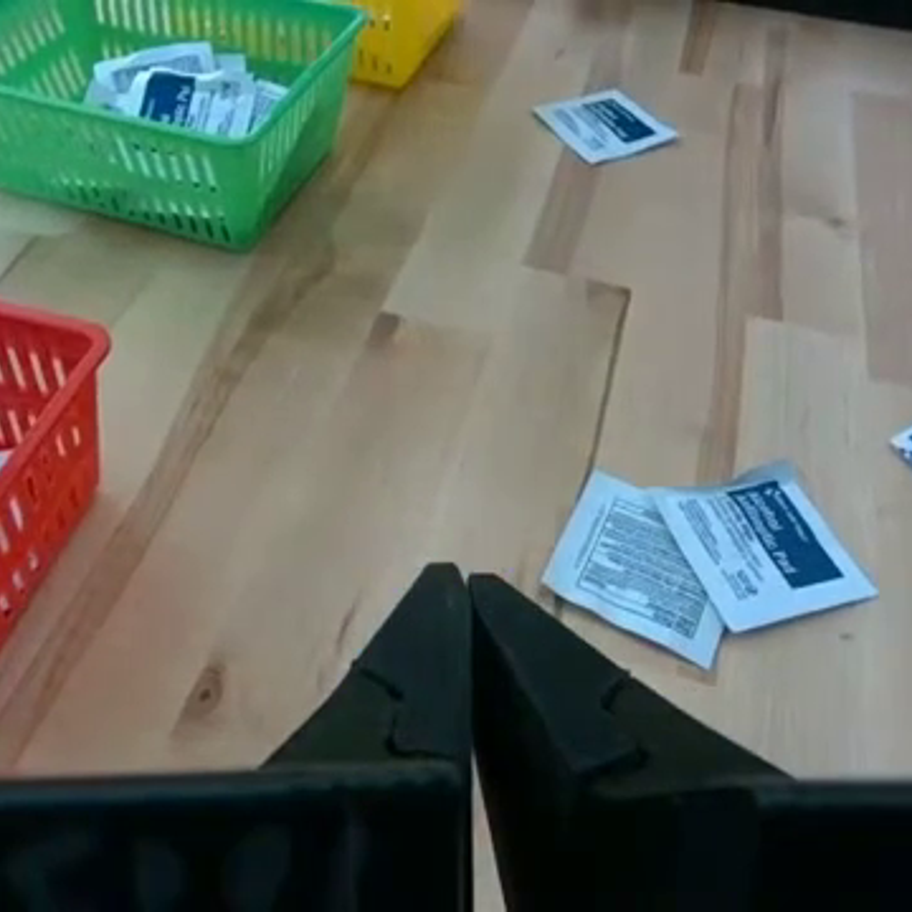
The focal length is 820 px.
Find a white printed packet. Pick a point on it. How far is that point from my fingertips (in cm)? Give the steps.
Where the fingertips would meet: pixel (476, 606), depth ≈ 11.0 cm
White printed packet: pixel (621, 571), depth ≈ 23.8 cm
Forward = object depth − fingertip depth = 23.8 − 11.0 = 12.8 cm
Right of the fingertips ≈ 5.4 cm
Down from the fingertips ≈ 1.3 cm
Straight-line distance = √(forward² + right² + down²) = √(12.8² + 5.4² + 1.3²) = 14.0 cm
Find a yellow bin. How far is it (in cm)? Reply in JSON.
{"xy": [378, 67], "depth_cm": 39.6}
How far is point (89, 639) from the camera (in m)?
0.22
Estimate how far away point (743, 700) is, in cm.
21.5
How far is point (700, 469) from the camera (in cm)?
26.3
